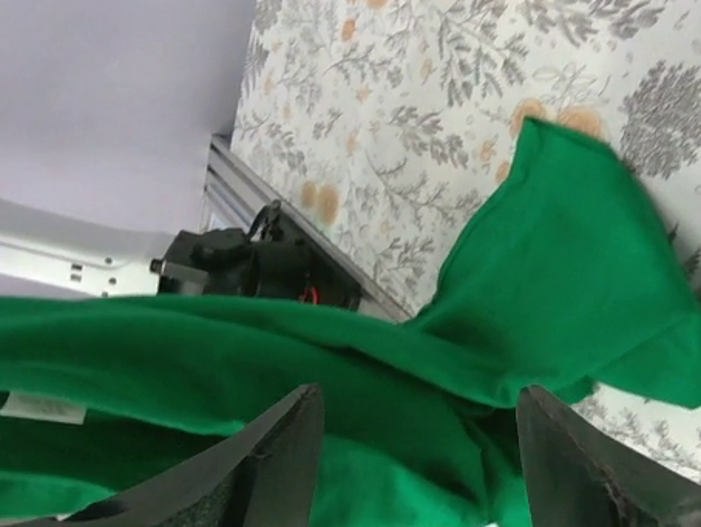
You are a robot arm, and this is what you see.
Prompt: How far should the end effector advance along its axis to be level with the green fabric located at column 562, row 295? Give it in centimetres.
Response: 15.9 centimetres

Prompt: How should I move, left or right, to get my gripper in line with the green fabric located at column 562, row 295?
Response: right

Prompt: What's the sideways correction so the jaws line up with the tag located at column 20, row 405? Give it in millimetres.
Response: 168 millimetres to the left

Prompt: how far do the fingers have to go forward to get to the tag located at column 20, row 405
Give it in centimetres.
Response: 4.8 centimetres

